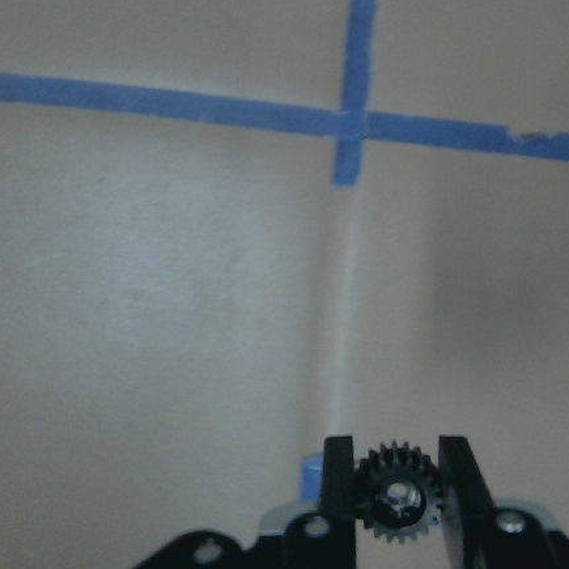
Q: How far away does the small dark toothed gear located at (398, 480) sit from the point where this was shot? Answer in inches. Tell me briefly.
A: The small dark toothed gear located at (398, 480) appears at a camera distance of 5.5in.
